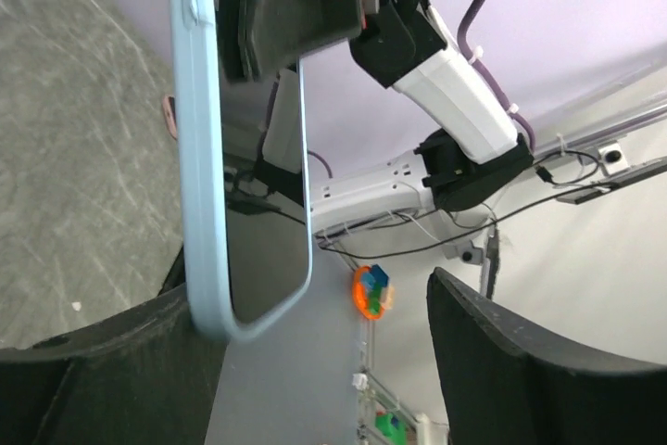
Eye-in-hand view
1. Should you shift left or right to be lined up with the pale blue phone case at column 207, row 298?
left
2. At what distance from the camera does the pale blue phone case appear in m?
0.100
